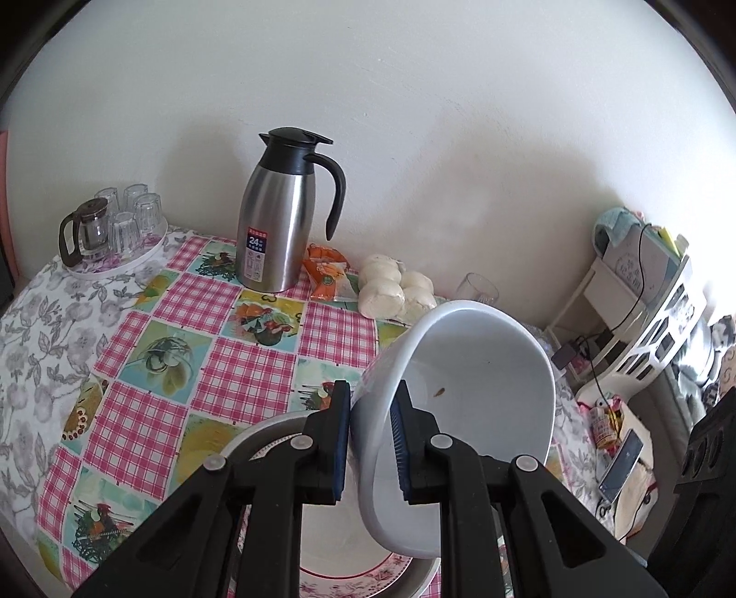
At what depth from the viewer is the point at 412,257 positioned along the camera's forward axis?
637 mm

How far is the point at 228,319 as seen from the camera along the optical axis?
403 mm

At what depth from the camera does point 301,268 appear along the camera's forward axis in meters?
0.567

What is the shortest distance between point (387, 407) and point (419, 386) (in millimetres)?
81

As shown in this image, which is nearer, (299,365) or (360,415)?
(360,415)

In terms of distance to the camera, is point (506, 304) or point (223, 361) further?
point (506, 304)

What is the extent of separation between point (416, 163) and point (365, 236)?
0.195 metres

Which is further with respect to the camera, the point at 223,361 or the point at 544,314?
the point at 544,314

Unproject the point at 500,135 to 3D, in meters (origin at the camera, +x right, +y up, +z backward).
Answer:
(0.274, 0.373, -0.445)

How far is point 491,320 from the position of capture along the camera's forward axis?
0.128m

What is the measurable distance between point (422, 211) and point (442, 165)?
112 mm

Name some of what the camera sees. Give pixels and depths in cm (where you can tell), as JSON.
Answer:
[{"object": "large white squarish bowl", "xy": [479, 396], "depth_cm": 15.4}, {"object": "floral-rimmed plate", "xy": [368, 571]}, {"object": "grey metal pan", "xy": [267, 433], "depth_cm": 25.0}, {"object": "steel thermos jug", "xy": [276, 230], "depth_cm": 40.8}, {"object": "orange snack packet", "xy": [329, 272], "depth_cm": 50.5}, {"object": "checked tablecloth", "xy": [193, 359], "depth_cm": 33.5}]

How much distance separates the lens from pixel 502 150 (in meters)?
0.466

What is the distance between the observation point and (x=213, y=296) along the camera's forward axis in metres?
0.429

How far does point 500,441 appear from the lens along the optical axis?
0.453ft

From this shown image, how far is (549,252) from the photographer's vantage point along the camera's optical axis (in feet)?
2.035

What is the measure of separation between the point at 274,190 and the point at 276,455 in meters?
0.396

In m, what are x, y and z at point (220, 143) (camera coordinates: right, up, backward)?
(-0.301, 0.355, -0.441)
